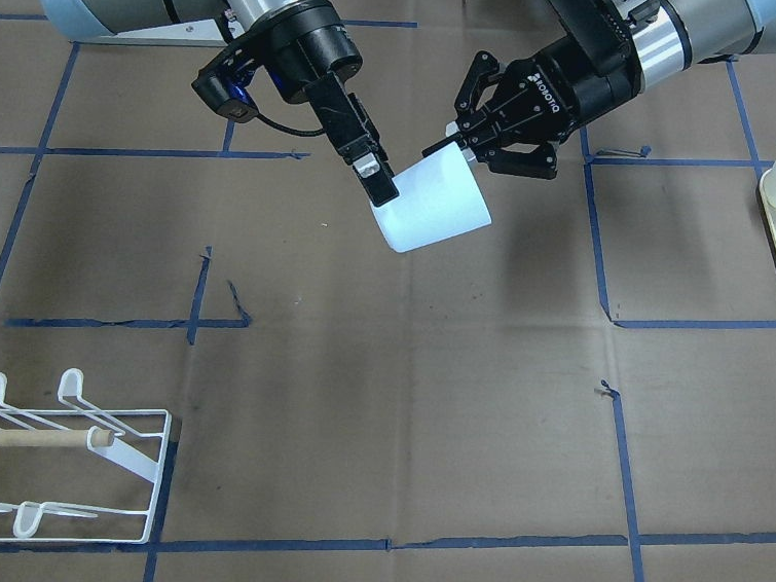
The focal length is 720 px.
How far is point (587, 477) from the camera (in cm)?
77.3
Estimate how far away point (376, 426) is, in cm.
79.4
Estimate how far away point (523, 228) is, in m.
0.926
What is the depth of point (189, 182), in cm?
93.9
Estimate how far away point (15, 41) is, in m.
1.039
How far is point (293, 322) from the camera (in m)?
0.848
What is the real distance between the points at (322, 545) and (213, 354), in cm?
24.8
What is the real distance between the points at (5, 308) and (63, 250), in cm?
9.0
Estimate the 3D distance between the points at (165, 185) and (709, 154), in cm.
73.4
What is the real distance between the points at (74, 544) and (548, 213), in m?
0.641
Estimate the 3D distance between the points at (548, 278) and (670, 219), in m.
0.188
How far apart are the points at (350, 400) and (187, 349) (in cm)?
20.0
